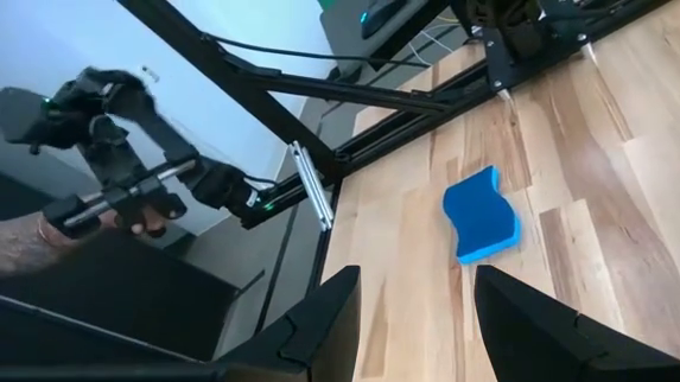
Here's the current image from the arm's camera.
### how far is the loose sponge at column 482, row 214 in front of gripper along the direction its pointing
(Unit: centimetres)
29.0

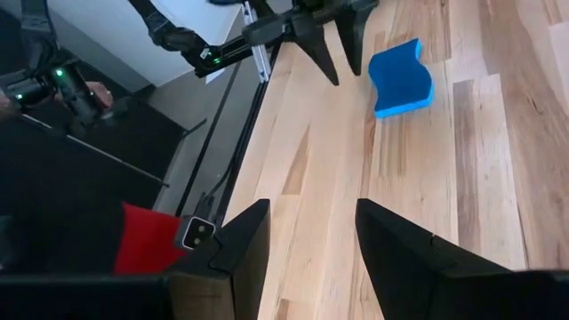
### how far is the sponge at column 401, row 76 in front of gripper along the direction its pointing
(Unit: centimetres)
28.2

